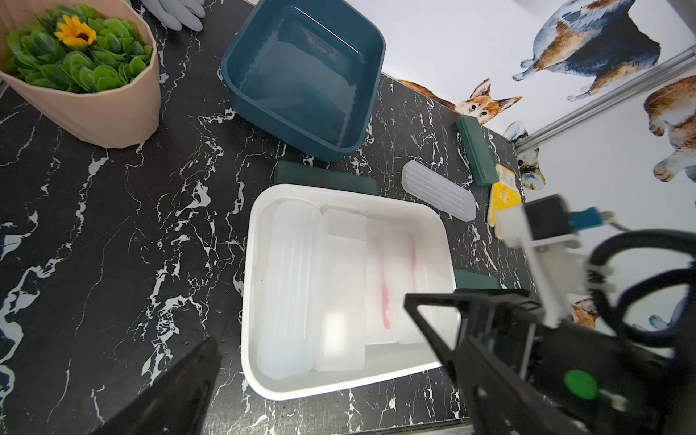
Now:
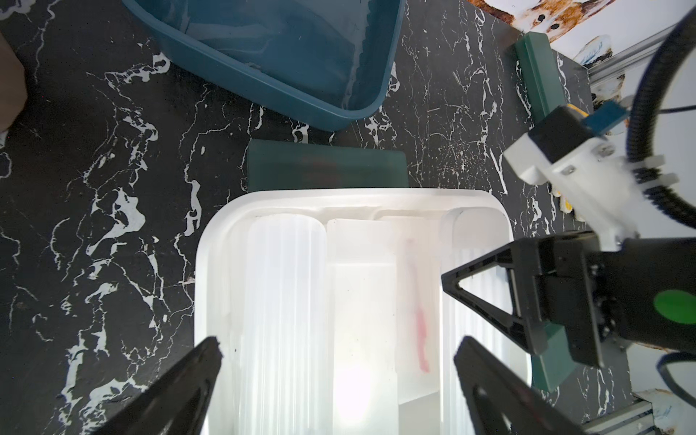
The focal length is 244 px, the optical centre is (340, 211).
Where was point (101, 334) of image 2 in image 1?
[177, 265]
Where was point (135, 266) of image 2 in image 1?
[201, 227]
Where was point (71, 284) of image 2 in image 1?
[164, 232]
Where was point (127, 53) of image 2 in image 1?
[212, 107]
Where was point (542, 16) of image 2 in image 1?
[474, 106]
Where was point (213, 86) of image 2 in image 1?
[258, 128]
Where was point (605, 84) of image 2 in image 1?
[528, 154]
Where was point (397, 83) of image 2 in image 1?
[372, 139]
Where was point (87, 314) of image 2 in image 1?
[170, 251]
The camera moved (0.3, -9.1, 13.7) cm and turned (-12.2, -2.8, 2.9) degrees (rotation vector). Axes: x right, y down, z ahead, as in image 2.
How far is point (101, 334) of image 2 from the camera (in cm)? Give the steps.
Match in image 1: (177, 265)
Lens distortion: small, but non-square pixels can throw off triangulation
Depth ≈ 20.5 cm
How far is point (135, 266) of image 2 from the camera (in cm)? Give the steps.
Match in image 1: (201, 227)
Lens distortion: small
Corrected for the turn = (201, 227) rotated by (12.2, 2.8, -2.9) degrees = (215, 182)
Parallax in y = 182 − 266 = -84 px
Pixels from centre = 182 − 211 = -29 px
Depth = (focal length × move down − pixels from centre × move ahead) ÷ parallax = (244 × (-9.1) − (-29) × 13.7) ÷ (-84) = (-2220.4 − (-397.3)) ÷ (-84) = -1823.1 ÷ (-84) = 21.7 cm
